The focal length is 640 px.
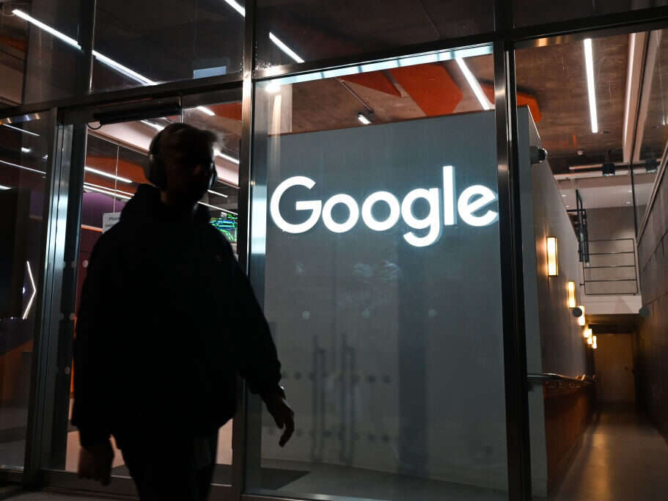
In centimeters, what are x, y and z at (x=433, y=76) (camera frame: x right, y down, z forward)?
(58, -101, 372)

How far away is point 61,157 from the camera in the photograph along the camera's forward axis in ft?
14.3

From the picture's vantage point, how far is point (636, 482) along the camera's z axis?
3.83m

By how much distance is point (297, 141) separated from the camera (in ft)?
12.3

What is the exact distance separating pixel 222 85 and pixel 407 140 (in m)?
1.22

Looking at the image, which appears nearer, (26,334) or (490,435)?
(490,435)

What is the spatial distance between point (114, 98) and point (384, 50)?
182 cm

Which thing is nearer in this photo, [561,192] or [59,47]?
[59,47]

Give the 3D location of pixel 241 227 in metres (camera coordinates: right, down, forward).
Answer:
(-0.53, -0.13, 3.64)

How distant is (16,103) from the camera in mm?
4484

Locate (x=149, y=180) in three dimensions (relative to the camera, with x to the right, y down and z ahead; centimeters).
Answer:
(-46, -17, 158)

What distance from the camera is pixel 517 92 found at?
3.53 m

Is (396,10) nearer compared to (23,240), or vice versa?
(396,10)

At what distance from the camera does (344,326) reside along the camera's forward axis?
3500 mm

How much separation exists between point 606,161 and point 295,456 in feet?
15.4

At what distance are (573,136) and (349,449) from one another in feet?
16.2

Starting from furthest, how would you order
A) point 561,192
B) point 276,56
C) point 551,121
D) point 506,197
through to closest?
point 561,192, point 551,121, point 276,56, point 506,197

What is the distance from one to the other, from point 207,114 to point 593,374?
37.5 ft

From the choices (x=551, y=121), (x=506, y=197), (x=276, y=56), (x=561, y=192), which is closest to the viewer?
(x=506, y=197)

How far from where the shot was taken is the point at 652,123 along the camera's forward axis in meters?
4.05

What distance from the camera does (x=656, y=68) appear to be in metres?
3.52

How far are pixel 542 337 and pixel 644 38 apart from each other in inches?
72.5

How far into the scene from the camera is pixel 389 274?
3.44 metres
